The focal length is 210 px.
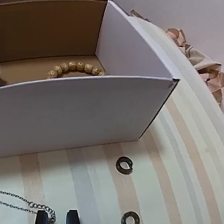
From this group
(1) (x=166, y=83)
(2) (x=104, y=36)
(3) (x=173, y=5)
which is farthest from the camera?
(3) (x=173, y=5)

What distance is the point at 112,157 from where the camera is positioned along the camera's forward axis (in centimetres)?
15.8

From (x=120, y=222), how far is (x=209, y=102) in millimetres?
197

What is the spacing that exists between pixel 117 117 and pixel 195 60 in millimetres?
736

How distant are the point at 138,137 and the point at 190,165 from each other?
0.059 metres

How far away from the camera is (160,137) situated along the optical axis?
0.187m

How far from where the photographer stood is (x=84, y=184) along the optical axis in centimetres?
13.8

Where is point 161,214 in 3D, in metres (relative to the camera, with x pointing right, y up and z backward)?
(0.042, -0.074, -0.140)

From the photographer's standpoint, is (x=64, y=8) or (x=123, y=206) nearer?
(x=123, y=206)

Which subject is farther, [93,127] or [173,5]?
[173,5]

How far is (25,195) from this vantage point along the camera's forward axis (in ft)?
0.395

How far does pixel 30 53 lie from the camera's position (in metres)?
0.202

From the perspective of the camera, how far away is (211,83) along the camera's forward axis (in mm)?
661

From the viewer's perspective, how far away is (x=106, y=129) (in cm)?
14.6

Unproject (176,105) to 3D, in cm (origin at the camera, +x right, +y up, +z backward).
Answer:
(7.2, 1.0, -22.3)

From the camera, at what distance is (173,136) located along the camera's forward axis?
7.58 inches

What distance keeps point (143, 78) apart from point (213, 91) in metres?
0.635
